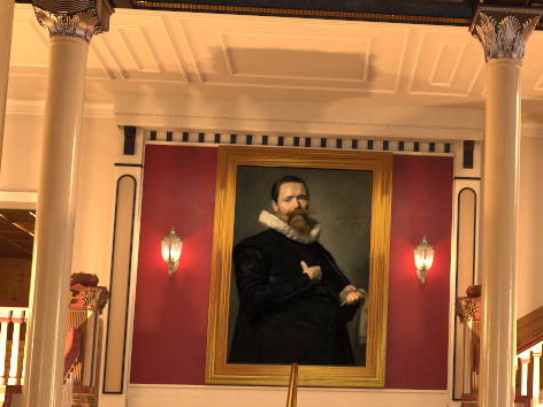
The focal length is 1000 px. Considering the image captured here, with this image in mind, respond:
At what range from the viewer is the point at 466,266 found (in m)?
14.3

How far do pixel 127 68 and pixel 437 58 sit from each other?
4.11 m

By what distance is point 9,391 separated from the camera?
31.3 feet

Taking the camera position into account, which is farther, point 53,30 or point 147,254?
point 147,254

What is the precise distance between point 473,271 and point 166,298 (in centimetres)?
441

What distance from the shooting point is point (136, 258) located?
14664 mm

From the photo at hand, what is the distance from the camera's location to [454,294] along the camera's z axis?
559 inches

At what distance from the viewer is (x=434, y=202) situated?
14.6m

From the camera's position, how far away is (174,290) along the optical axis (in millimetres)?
14533

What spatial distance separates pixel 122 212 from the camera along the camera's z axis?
14.7 m

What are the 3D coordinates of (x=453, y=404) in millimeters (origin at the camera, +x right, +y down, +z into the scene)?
(2623, 2852, 13867)

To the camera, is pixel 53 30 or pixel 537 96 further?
pixel 537 96

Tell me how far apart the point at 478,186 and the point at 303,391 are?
153 inches

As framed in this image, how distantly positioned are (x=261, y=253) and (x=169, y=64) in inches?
117

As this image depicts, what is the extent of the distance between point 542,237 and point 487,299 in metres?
5.58

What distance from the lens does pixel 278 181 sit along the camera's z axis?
581 inches

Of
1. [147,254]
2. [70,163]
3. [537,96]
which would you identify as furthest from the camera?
[147,254]

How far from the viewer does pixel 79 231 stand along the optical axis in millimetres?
15032

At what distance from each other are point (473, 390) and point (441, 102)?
518cm

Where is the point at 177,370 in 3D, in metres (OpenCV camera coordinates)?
(-1.27, 2.37, 14.30)

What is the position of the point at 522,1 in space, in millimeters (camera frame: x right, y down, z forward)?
(2430, -1972, 9737)

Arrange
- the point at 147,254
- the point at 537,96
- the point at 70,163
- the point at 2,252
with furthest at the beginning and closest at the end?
1. the point at 2,252
2. the point at 147,254
3. the point at 537,96
4. the point at 70,163

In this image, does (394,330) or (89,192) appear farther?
(89,192)
